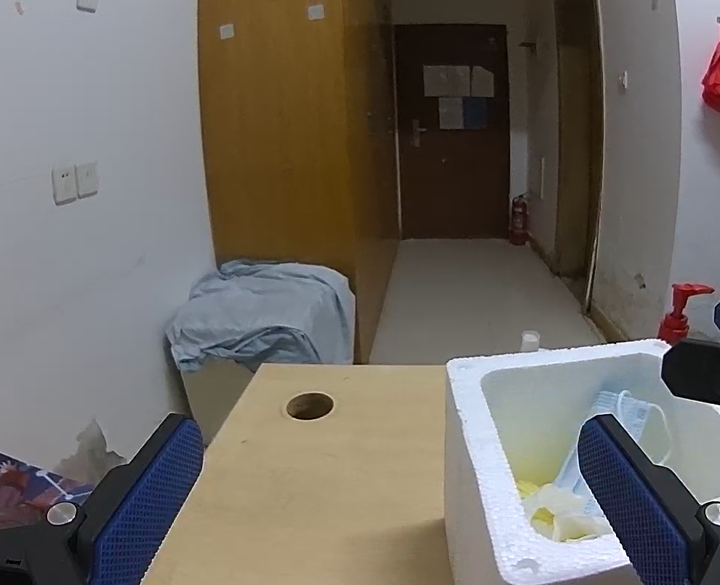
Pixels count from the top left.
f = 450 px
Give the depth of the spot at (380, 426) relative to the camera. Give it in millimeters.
Approximately 494 mm.

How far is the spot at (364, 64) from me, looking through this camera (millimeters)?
Approximately 2011 mm.

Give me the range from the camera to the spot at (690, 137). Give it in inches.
Approximately 49.7 in.

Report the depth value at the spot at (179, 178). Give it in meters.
Approximately 1.501 m.

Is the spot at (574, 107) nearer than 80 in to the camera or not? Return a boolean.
False

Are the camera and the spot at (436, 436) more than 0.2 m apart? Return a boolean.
True

